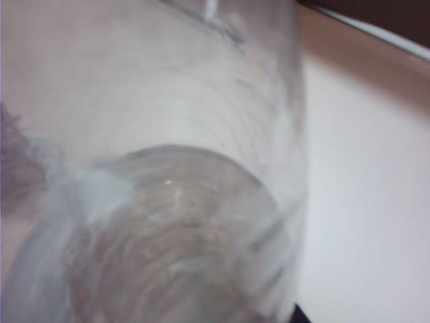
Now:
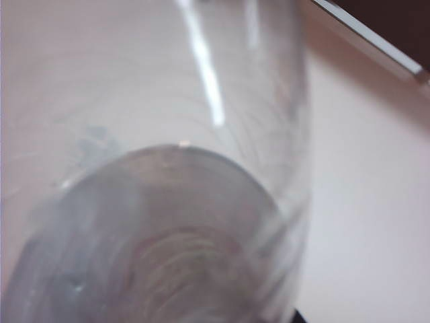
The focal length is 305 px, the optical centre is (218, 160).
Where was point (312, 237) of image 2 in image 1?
[317, 235]
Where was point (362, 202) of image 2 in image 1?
[387, 212]
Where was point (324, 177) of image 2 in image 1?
[343, 184]
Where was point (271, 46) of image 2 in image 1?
[308, 72]
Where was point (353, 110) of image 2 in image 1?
[394, 124]
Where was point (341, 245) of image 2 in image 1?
[351, 248]
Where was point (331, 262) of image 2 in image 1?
[335, 261]
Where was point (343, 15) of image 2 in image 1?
[399, 38]
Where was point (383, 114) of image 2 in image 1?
out of view
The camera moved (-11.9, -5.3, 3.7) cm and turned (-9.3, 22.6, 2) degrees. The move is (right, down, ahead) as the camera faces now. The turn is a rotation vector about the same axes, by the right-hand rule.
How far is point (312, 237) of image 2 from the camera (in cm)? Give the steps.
Match in image 1: (317, 235)
Lens distortion: small
With the camera's turn undone = (317, 235) rotated by (9.3, -22.6, -2) degrees = (194, 180)
Shift in x = 194 - 312 = -118 px
Pixels from centre = 194 - 218 = -24 px
Depth = (focal length × move right - pixels from centre × move ahead) / shift = (305 × (-11.9) - (-24) × 3.7) / (-118) = (-3629.5 - (-88.8)) / (-118) = -3540.7 / (-118) = 30.0 cm
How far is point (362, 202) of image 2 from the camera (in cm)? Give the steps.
Match in image 1: (387, 212)
Lens distortion: small
With the camera's turn undone = (387, 212) rotated by (9.3, -22.6, -2) degrees = (252, 155)
Shift in x = 252 - 362 = -110 px
Pixels from centre = 252 - 218 = 34 px
Depth = (focal length × move right - pixels from centre × move ahead) / shift = (305 × (-11.9) - 34 × 3.7) / (-110) = (-3629.5 - 125.8) / (-110) = -3755.3 / (-110) = 34.1 cm
